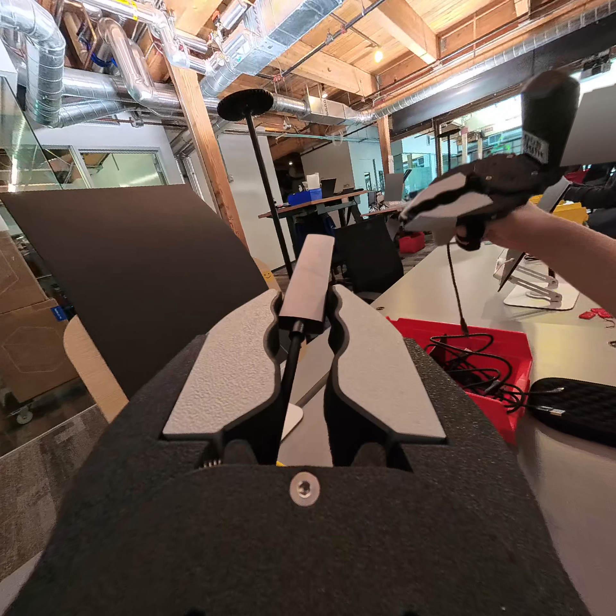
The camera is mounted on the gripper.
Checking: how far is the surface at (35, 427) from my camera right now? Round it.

Approximately 213 centimeters.

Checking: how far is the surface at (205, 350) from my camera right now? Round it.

Approximately 9 centimeters.

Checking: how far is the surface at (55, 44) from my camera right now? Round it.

Approximately 181 centimeters.

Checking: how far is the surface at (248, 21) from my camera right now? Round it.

Approximately 231 centimeters.

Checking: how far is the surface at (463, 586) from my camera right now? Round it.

Approximately 4 centimeters.

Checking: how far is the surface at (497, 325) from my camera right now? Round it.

Approximately 71 centimeters.

